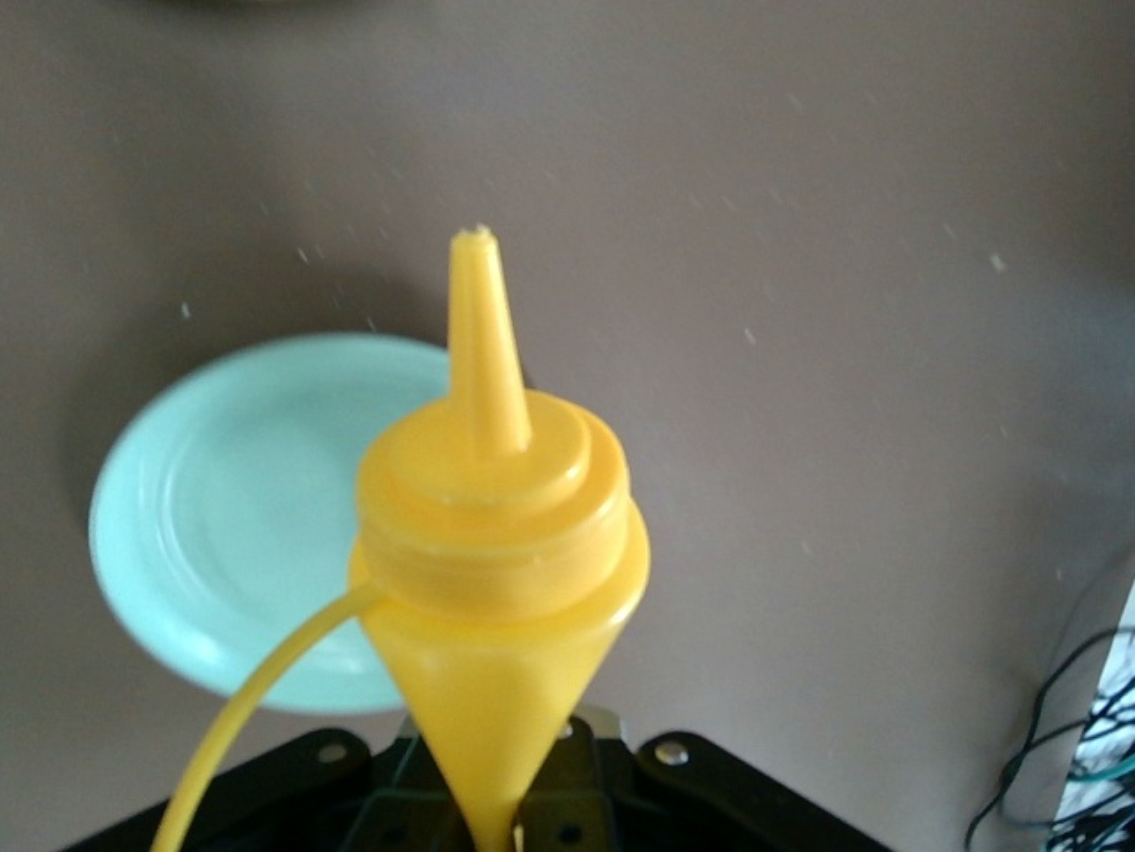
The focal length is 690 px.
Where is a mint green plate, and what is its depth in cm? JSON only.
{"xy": [222, 510], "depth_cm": 28.5}
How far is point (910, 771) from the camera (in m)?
0.579
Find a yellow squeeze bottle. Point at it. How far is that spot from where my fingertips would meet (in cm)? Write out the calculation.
Where the fingertips would meet: at (526, 679), depth ≈ 16.4 cm
Yellow squeeze bottle: at (502, 551), depth ≈ 9.6 cm
Ahead = object depth - fingertip depth = 9.6 - 16.4 = -6.8 cm
Right of the fingertips ≈ 0.1 cm
Down from the fingertips ≈ -4.3 cm
Distance = sqrt(ahead^2 + right^2 + down^2) = sqrt((-6.8)^2 + 0.1^2 + (-4.3)^2) = 8.0 cm
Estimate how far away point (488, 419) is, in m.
0.102
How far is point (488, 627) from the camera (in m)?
0.099
